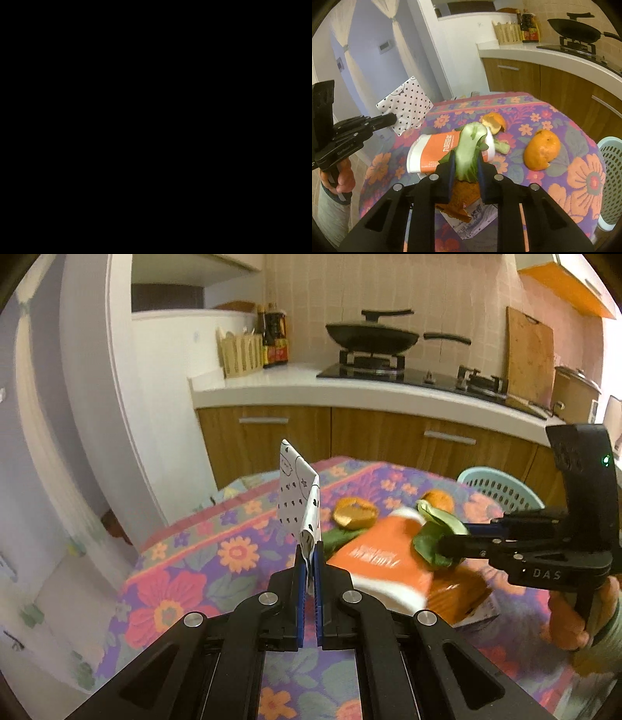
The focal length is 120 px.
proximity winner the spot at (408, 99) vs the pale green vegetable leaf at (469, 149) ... The pale green vegetable leaf at (469, 149).
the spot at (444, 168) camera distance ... 88 mm.
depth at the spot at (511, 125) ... 238 mm.
